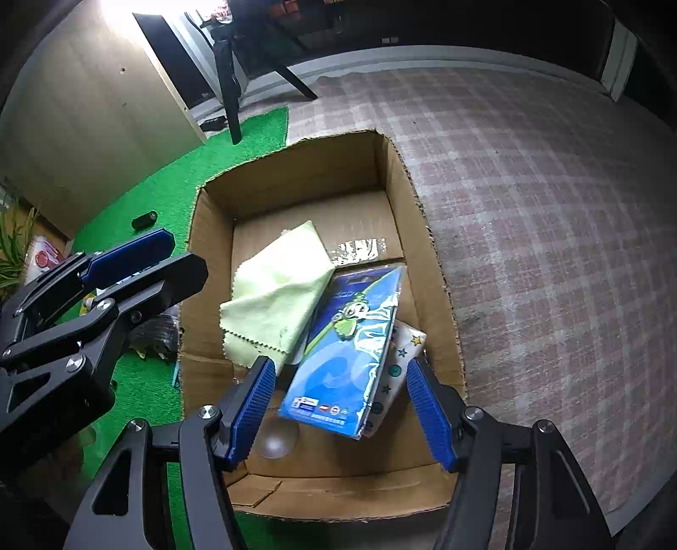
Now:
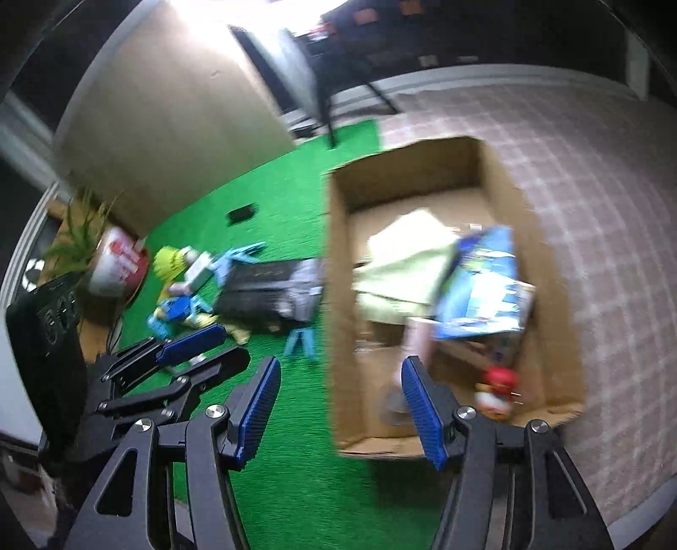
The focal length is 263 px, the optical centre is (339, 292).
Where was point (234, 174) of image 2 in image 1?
[145, 174]
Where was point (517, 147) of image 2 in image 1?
[448, 139]
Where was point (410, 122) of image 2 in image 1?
[325, 110]
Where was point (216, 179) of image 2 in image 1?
[129, 179]
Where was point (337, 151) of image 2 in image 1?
[240, 147]
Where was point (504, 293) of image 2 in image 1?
[379, 353]
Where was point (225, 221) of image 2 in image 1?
[131, 229]
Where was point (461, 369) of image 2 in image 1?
hidden
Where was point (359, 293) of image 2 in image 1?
[223, 332]
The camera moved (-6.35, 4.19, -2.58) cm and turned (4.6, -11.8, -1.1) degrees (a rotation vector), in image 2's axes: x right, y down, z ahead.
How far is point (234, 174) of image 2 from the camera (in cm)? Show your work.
Match in image 1: (145, 174)
Lens distortion: too large to triangulate
Depth ≈ 45.2 cm
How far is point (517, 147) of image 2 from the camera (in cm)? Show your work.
Match in image 1: (448, 139)
Lens distortion: too large to triangulate
Depth ≈ 24.2 cm
